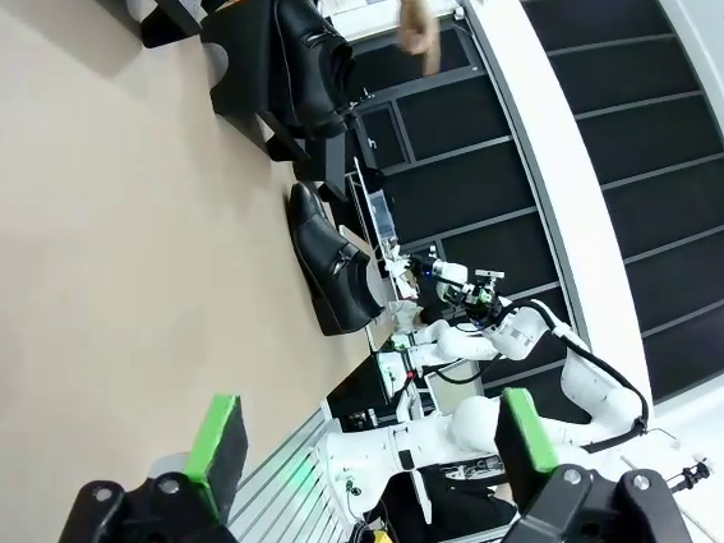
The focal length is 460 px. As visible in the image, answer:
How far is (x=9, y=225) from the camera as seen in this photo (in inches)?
7.40

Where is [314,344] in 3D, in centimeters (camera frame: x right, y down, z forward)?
(-7.3, 11.2, 70.5)

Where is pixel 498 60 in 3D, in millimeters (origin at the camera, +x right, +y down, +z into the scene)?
(1539, -2397, 4717)

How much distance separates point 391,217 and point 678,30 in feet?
15.91

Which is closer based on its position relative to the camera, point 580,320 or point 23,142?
point 23,142

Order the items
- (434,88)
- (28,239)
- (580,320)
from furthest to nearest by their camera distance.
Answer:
(434,88) > (580,320) > (28,239)

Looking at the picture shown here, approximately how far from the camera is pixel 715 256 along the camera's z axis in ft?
14.92

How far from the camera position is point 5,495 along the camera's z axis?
0.14m

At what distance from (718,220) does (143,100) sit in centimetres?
629.1

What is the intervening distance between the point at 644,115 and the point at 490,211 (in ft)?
7.71

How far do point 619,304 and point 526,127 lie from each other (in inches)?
86.30

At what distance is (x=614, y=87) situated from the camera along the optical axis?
472.3cm

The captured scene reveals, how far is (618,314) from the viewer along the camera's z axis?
4471 mm

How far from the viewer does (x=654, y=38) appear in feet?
15.37

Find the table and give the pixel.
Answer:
(158, 266)

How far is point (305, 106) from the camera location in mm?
572

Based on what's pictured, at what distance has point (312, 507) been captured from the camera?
805 millimetres

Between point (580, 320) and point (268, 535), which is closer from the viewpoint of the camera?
point (268, 535)
